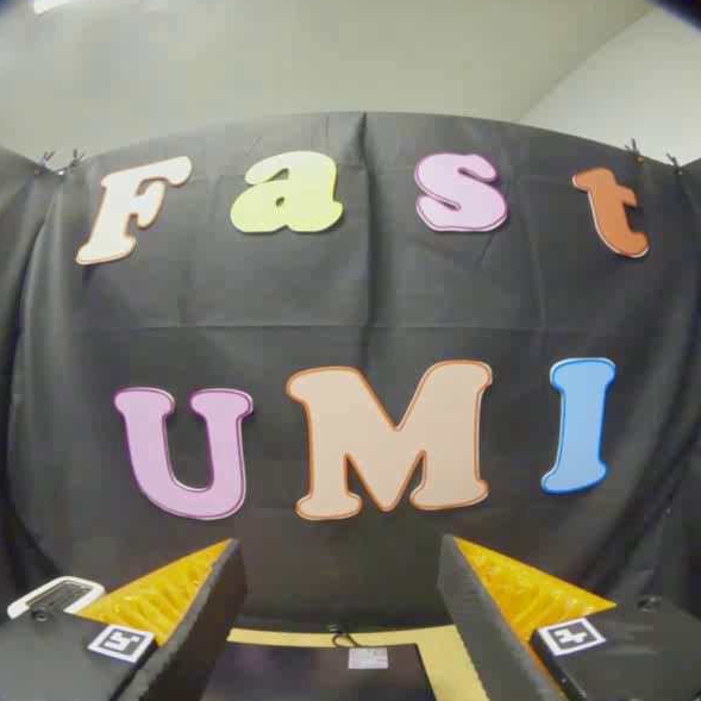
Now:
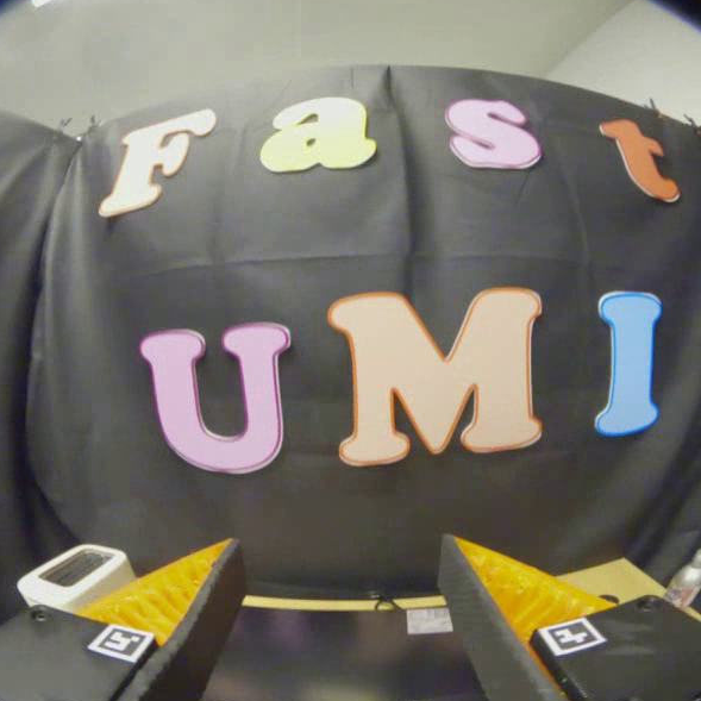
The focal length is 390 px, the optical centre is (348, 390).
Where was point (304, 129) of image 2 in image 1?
[274, 186]
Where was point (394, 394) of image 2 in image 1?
[347, 459]
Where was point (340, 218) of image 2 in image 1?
[304, 285]
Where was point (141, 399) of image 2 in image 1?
[115, 446]
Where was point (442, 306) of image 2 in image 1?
[397, 375]
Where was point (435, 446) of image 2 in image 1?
[385, 505]
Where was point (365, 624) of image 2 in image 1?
[322, 656]
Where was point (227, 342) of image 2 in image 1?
[195, 403]
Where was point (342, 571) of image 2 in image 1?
[300, 610]
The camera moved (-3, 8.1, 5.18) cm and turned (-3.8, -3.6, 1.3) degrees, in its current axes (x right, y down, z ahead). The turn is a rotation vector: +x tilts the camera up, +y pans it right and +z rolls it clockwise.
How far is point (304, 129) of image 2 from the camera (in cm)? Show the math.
Match in image 1: (274, 186)
Lens distortion: too large to triangulate
Depth ≈ 63.1 cm
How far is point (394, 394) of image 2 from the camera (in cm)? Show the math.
Match in image 1: (347, 459)
Lens distortion: too large to triangulate
Depth ≈ 61.7 cm
